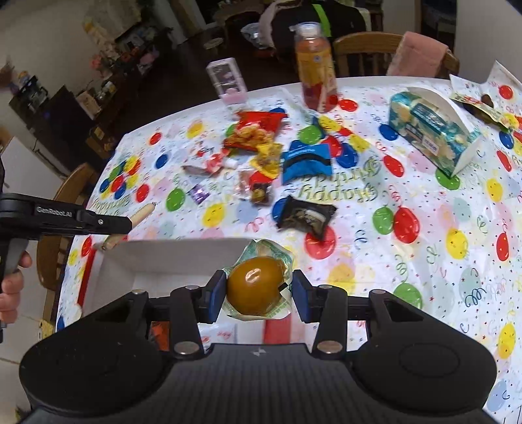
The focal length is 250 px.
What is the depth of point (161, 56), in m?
3.168
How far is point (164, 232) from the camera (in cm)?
41.8
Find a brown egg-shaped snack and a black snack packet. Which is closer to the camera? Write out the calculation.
Brown egg-shaped snack: at (253, 283), depth ≈ 13.4 cm
Black snack packet: at (309, 217), depth ≈ 32.2 cm
Compare the depths: 13.4 < 32.2
Answer: brown egg-shaped snack
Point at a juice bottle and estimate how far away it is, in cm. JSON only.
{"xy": [312, 47], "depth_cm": 34.3}
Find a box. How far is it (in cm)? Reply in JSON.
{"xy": [423, 115], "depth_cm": 29.8}
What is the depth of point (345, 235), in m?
0.323
